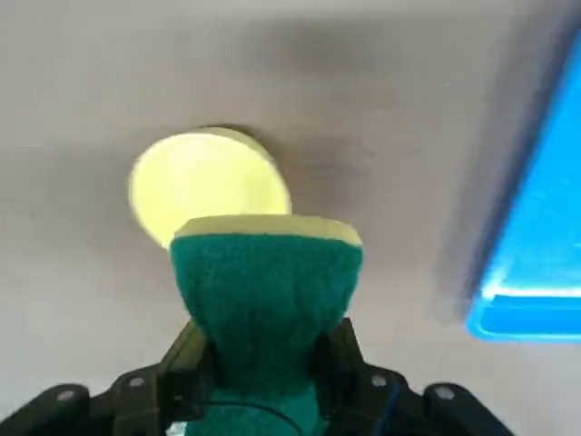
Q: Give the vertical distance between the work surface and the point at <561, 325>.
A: approx. 20mm
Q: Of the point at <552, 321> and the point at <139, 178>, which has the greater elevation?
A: the point at <139, 178>
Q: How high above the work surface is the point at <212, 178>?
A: approx. 15mm
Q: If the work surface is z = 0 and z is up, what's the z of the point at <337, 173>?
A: approx. 0mm
